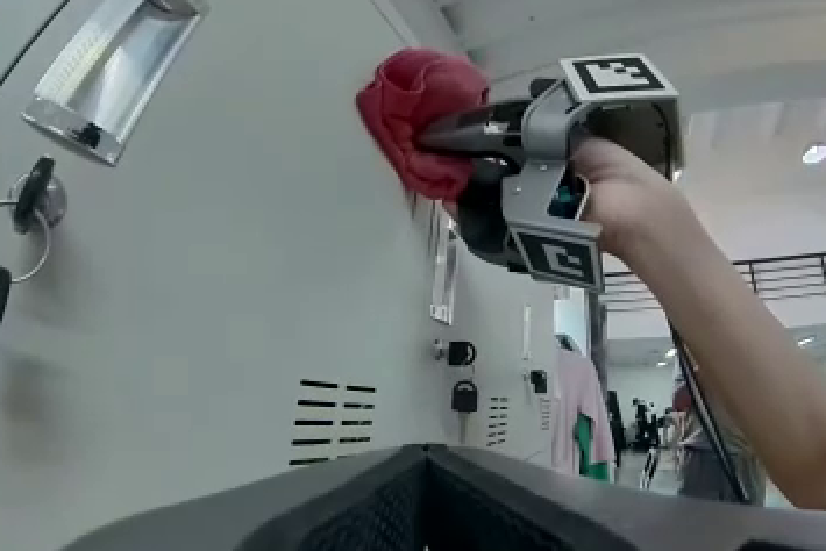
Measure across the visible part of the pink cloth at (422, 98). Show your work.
Real size ≈ 10.6 cm
Endpoints: (403, 182), (433, 51)
Size in pixels = √((433 - 403)² + (182 - 51)²) = 134 px
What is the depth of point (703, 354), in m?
0.19
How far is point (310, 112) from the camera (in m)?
0.21
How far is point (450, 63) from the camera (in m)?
0.24
